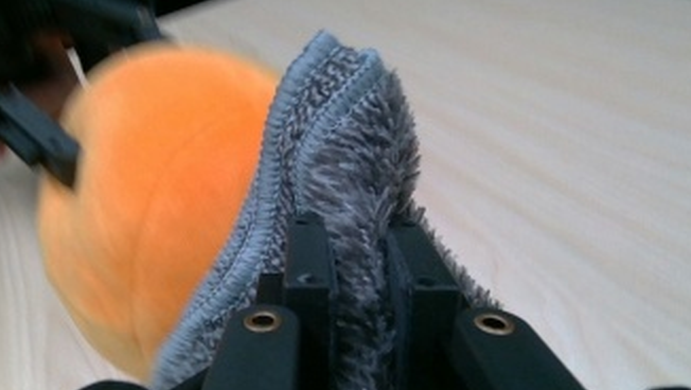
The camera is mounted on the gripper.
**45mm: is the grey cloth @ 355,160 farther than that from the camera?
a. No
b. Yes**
b. Yes

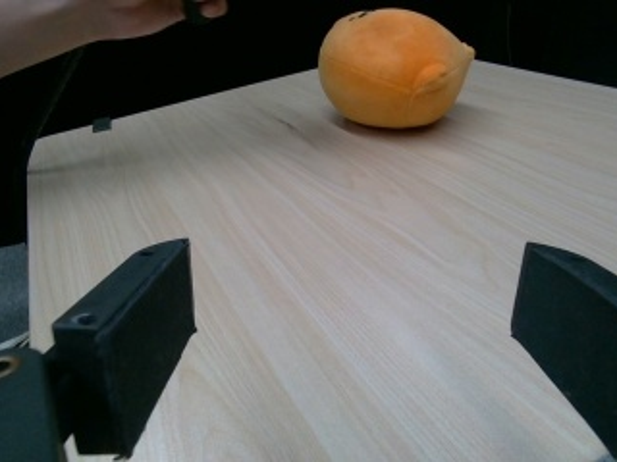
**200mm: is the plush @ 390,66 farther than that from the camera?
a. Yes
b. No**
a. Yes

